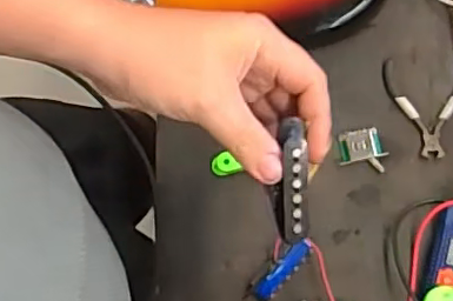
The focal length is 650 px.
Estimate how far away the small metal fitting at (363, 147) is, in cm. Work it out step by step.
Opposite edges: (338, 153), (388, 153)
Real span ~ 4.6 cm
Span in pixels = 388 - 338 = 50 px
Distance = focal length * real span / span in pixels = 650 * 4.6 / 50 = 59.8 cm
